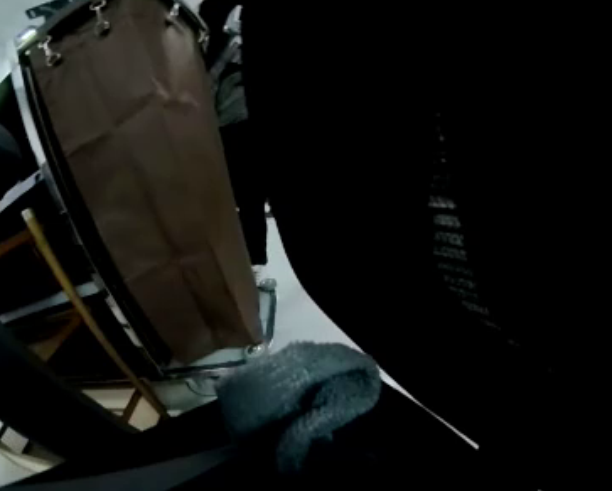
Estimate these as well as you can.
Prompt: For this image, is the camera closer to the spot at (105, 120) or not, when compared with the spot at (169, 395)? Yes or no?
Response: Yes.

Prompt: Camera distance of the spot at (243, 269)? A rough figure will do.
Response: 0.70 metres.

Prompt: Report the point-to-point distance between the spot at (105, 120) and the spot at (113, 255). A rough figure will do.
Response: 0.28 metres.

Prompt: which is nearer, the spot at (226, 339) or the spot at (100, 248)
Response: The spot at (100, 248).

